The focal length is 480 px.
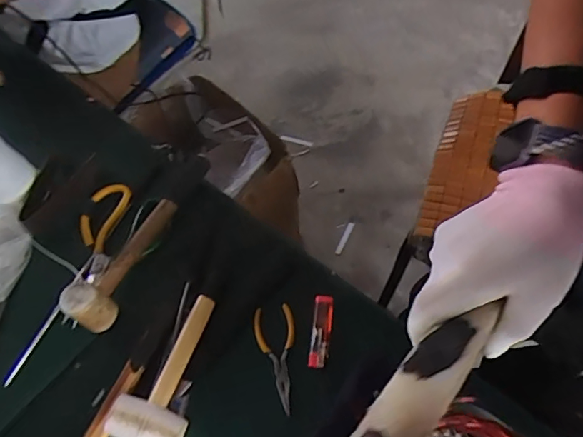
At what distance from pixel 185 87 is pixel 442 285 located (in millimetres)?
1052

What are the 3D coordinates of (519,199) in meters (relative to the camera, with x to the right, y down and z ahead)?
(0.156, -0.013, 0.330)

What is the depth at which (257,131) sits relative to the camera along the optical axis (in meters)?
1.089

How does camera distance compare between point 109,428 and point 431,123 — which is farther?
point 431,123

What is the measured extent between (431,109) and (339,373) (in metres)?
1.462

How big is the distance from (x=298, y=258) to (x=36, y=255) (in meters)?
0.339

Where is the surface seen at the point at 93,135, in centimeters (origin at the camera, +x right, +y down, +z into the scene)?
(-30.7, -12.9, 74.5)

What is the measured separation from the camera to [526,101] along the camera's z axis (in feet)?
1.165

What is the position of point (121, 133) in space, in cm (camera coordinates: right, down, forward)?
(-26.7, -13.3, 75.6)

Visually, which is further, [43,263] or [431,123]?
[431,123]

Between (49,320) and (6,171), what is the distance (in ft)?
0.648

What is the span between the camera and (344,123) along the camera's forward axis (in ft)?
5.598

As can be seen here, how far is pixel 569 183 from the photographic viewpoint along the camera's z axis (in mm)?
322

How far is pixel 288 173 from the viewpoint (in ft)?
3.563

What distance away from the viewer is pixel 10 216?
63.5cm

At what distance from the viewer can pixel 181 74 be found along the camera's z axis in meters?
1.278

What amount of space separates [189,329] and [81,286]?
0.133m

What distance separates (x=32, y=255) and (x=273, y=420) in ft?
1.217

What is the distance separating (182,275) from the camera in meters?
0.609

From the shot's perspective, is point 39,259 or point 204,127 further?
point 204,127

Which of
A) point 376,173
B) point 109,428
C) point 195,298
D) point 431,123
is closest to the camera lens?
point 109,428

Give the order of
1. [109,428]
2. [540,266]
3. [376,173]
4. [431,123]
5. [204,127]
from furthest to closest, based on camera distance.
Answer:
1. [431,123]
2. [376,173]
3. [204,127]
4. [109,428]
5. [540,266]

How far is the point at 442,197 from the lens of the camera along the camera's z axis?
2.923 ft
